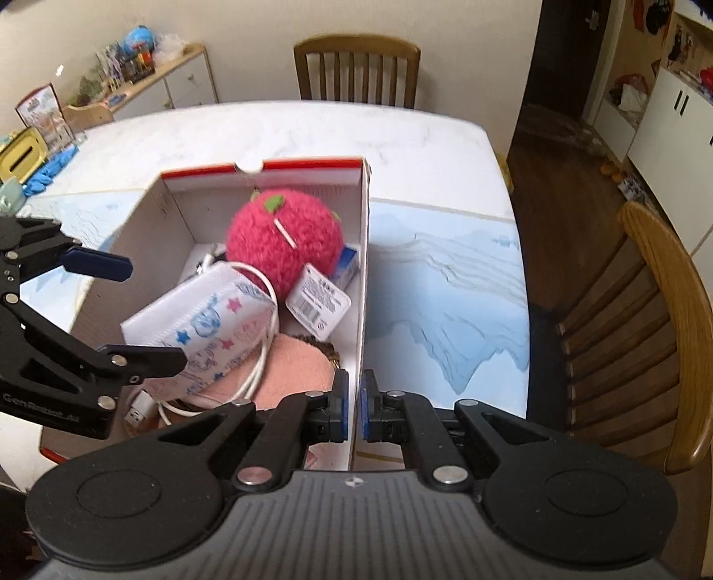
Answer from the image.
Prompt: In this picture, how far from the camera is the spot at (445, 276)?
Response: 30.5cm.

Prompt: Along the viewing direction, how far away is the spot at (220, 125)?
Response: 51.4cm.

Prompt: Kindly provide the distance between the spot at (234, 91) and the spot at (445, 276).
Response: 141.4cm.

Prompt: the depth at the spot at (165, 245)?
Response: 27.8cm.

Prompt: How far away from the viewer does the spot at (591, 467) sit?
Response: 4.9cm.

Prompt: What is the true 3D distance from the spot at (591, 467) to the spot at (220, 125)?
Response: 65.6cm.

